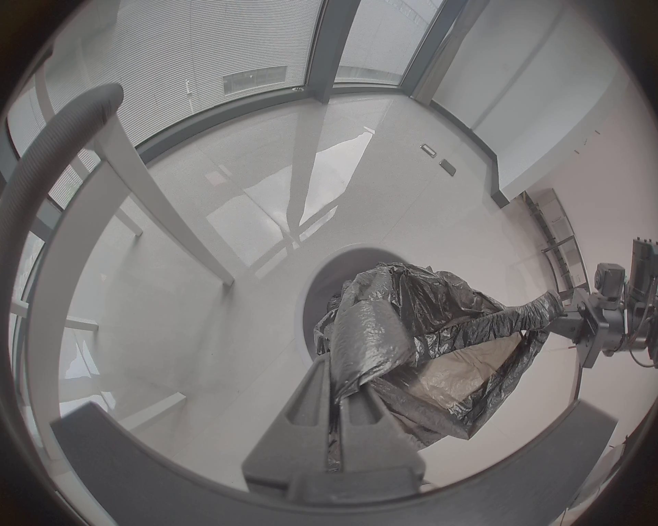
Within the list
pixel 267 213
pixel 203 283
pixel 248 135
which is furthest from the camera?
pixel 248 135

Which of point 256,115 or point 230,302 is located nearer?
point 230,302

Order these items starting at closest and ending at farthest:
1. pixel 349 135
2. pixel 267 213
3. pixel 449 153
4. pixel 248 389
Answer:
1. pixel 248 389
2. pixel 267 213
3. pixel 349 135
4. pixel 449 153

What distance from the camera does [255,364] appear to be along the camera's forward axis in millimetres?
368

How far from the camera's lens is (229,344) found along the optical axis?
369mm

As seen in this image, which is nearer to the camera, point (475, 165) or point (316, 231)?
point (316, 231)

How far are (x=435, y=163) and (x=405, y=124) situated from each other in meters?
0.445

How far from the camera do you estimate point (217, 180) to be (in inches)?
20.15

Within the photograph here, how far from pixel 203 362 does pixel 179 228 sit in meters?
0.336

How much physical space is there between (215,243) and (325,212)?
0.347 meters

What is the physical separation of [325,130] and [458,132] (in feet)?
6.148

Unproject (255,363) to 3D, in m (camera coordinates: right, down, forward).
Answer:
(-0.172, 0.235, 0.370)

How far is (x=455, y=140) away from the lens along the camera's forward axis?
125.9 cm

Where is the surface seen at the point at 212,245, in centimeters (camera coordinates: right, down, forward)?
(-32.0, -5.2, 44.0)

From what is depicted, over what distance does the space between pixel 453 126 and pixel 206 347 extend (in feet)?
9.276

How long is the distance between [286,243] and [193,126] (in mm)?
684

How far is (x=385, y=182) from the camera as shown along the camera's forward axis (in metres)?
0.696

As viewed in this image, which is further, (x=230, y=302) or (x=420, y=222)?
(x=420, y=222)

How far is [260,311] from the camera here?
16.37 inches

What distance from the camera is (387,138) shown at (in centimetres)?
85.9

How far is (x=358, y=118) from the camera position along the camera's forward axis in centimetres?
87.7

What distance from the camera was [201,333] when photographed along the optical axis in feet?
1.178

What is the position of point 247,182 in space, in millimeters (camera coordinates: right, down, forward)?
(-272, -278, 538)
